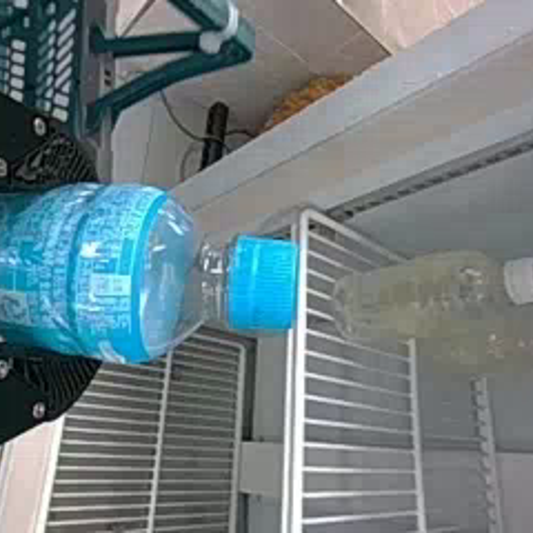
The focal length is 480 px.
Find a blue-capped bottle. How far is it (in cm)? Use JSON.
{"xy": [78, 272], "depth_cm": 13.4}
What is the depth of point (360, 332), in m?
0.397
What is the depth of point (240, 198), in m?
0.418
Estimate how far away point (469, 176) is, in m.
0.357
